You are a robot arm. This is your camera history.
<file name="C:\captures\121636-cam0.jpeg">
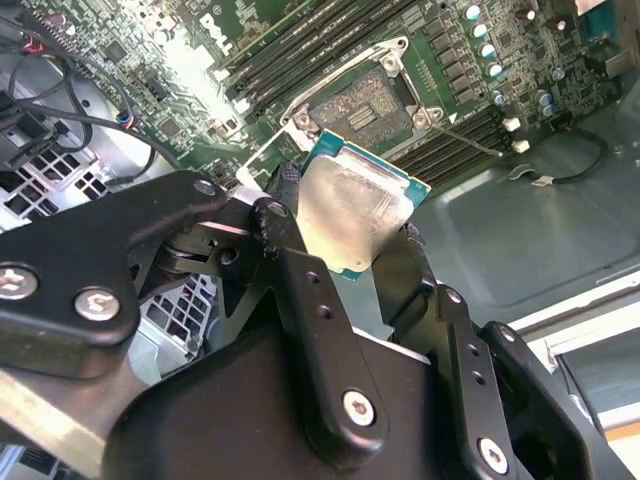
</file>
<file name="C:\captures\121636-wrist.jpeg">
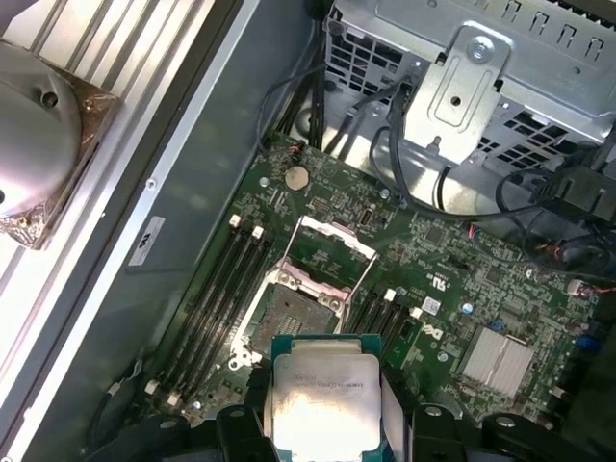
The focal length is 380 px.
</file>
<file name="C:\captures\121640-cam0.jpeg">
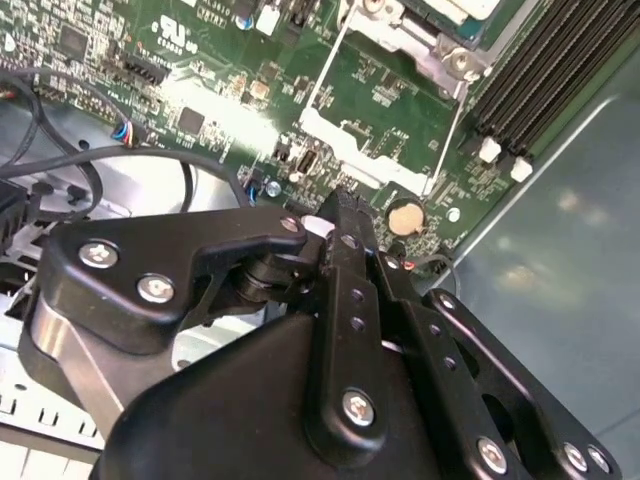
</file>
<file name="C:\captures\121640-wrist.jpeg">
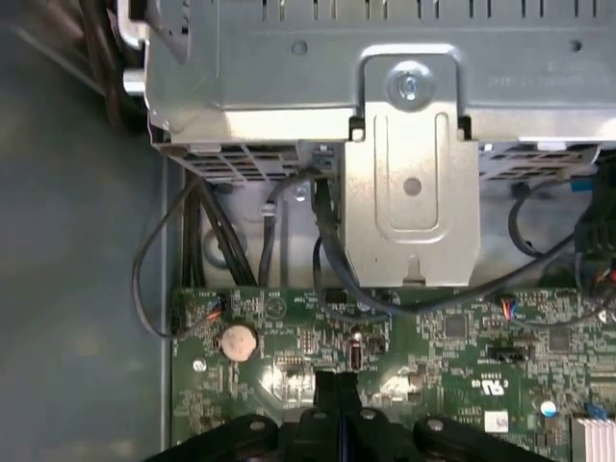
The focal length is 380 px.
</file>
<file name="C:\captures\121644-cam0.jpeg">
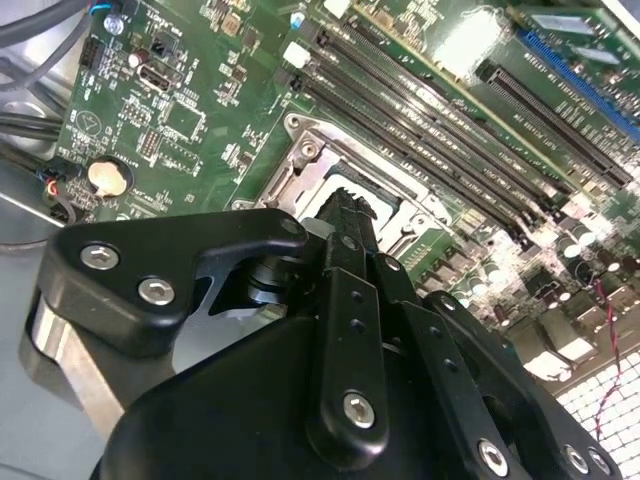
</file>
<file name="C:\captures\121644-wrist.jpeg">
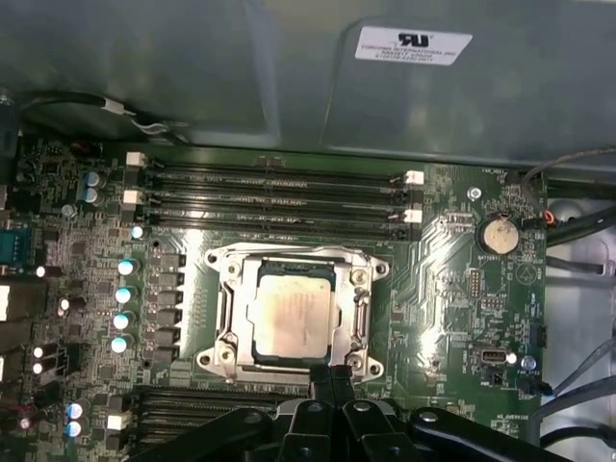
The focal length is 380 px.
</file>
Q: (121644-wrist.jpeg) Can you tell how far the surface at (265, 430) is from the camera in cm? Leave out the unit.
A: 10.4
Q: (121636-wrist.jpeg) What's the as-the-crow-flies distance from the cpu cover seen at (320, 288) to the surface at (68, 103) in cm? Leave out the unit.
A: 27.1
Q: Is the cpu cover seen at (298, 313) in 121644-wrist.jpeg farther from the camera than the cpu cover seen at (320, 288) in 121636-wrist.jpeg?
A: no
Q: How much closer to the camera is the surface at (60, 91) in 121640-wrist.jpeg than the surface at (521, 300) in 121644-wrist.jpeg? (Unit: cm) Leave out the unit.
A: 9.0
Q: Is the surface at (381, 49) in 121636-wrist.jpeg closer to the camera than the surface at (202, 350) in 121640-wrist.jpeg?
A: no
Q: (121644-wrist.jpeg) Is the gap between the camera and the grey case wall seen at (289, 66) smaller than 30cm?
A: yes
